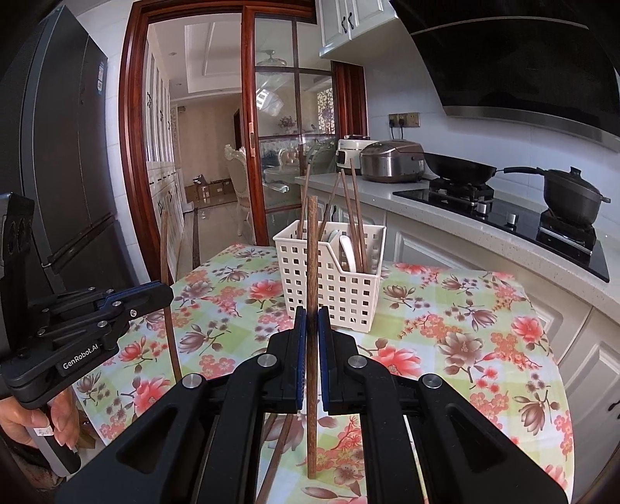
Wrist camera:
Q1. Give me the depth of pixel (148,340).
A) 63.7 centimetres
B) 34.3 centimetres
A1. B

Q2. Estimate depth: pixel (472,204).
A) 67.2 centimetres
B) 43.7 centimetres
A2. A

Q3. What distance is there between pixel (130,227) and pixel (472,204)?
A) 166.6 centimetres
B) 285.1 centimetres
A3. A

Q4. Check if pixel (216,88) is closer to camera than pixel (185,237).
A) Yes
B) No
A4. B

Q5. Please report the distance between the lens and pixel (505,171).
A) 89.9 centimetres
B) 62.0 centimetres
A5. B

